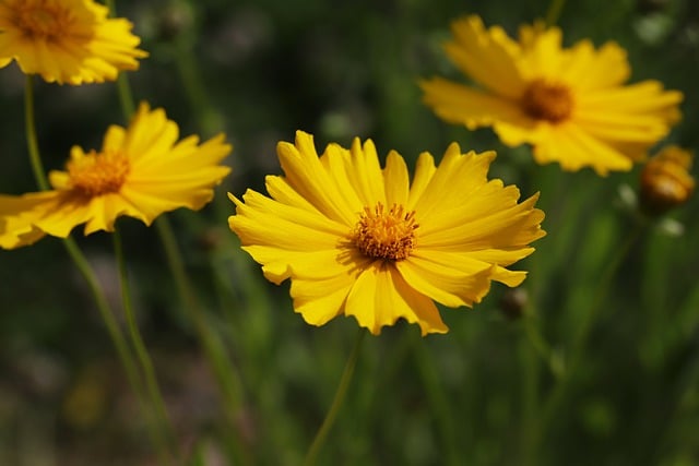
In reality, the flower bud @ (666, 180) is 0.010 metres wide.
The green stem @ (142, 353) has a depth from the camera of 0.218 metres.
distance from the green stem @ (142, 353) to the flower bud @ (666, 180) is roughly 0.101 metres
